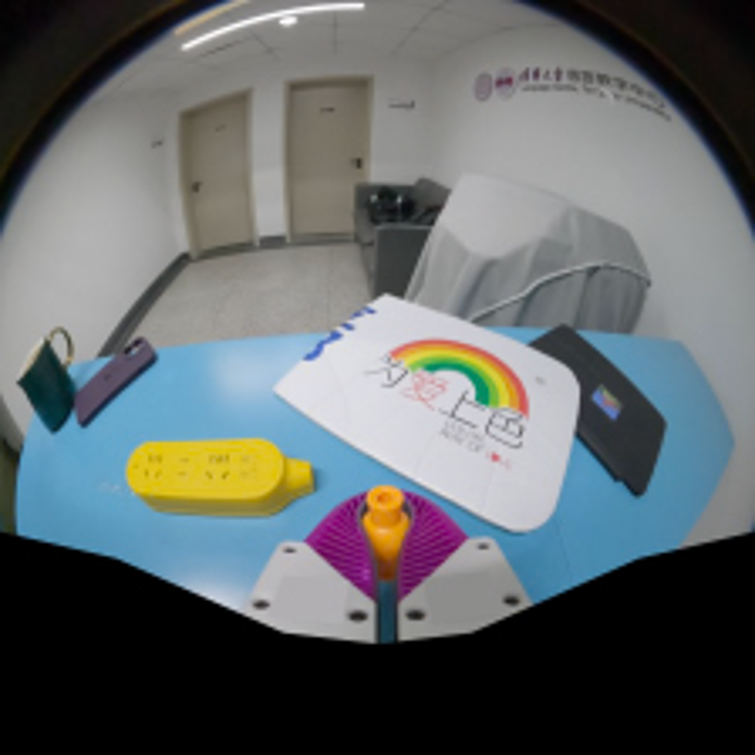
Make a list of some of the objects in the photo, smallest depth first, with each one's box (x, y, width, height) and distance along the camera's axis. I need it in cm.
- yellow power strip: [125, 438, 188, 78]; 18.9 cm
- white rainbow print bag: [276, 297, 304, 236]; 25.8 cm
- gray fabric cover: [404, 175, 247, 159]; 56.6 cm
- dark gray sofa: [354, 179, 94, 118]; 143.4 cm
- beige door: [286, 81, 85, 155]; 241.7 cm

